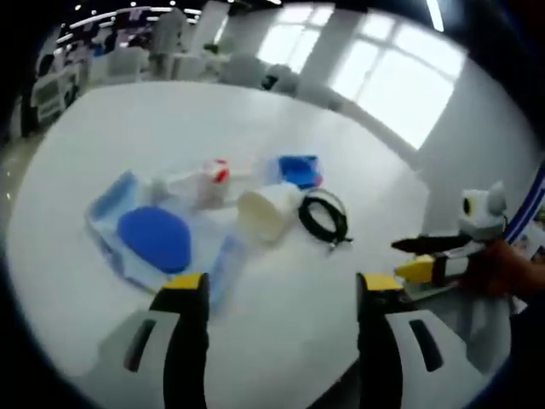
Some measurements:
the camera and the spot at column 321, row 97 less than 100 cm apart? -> no
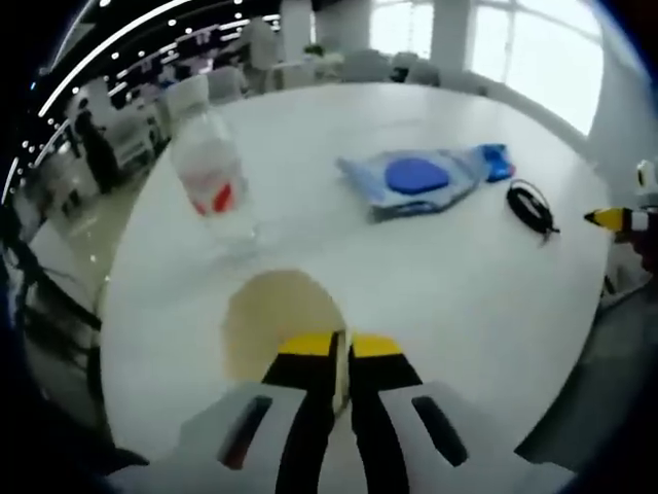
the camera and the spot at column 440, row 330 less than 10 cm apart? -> no
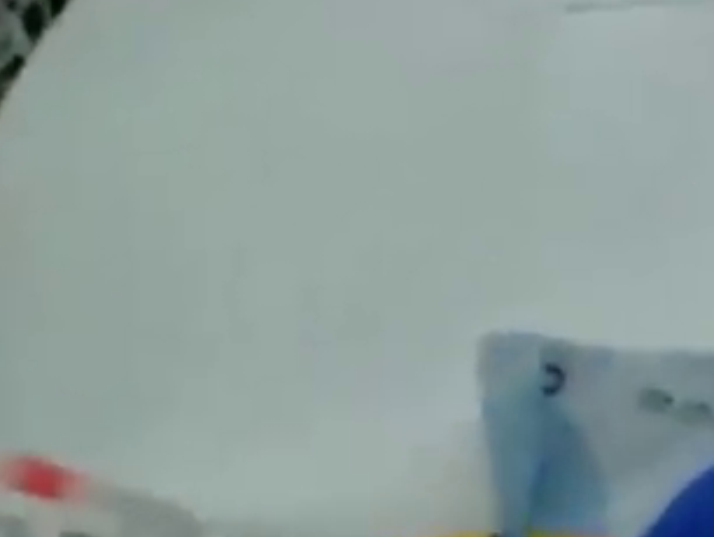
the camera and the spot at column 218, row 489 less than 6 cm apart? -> no
